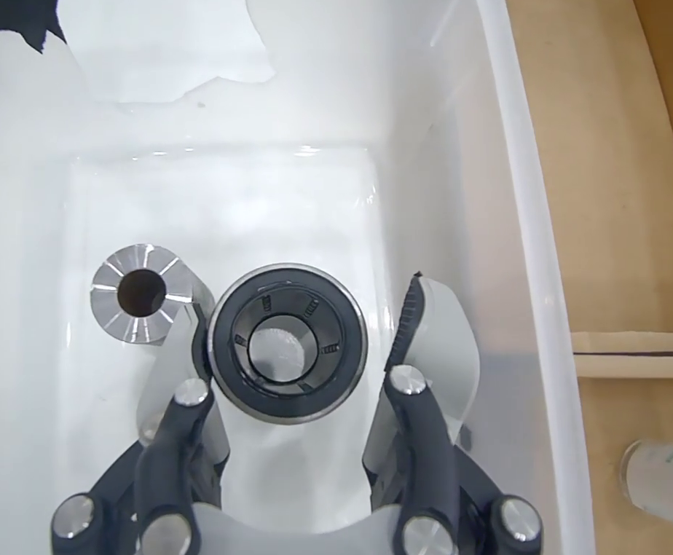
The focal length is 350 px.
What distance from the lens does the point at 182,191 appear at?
18.6 cm

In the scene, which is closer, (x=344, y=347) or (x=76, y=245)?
(x=344, y=347)

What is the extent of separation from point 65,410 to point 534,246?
8.11 inches

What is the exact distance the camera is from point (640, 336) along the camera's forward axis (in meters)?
0.132

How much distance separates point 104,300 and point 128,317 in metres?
0.011

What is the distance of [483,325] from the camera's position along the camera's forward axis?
0.380 ft

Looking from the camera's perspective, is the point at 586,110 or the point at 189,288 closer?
the point at 189,288

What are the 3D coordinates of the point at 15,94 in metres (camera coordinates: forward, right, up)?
(0.134, -0.134, 0.078)

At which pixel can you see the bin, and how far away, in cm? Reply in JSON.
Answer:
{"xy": [518, 171], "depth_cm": 10.2}

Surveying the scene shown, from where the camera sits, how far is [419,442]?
7.3 cm

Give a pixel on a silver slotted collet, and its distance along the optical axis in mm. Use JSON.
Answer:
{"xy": [140, 296], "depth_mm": 128}

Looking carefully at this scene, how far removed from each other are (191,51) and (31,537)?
221 mm

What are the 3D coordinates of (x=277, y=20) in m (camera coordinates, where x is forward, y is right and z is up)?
(0.128, -0.022, 0.093)

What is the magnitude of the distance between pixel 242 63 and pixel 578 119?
0.707 ft

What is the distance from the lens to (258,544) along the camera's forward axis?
0.174 feet

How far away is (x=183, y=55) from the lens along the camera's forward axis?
13.6 centimetres

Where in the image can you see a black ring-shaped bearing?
(285,345)

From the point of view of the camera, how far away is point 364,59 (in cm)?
15.0

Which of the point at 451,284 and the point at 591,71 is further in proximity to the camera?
the point at 591,71

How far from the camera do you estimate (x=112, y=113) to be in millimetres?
159
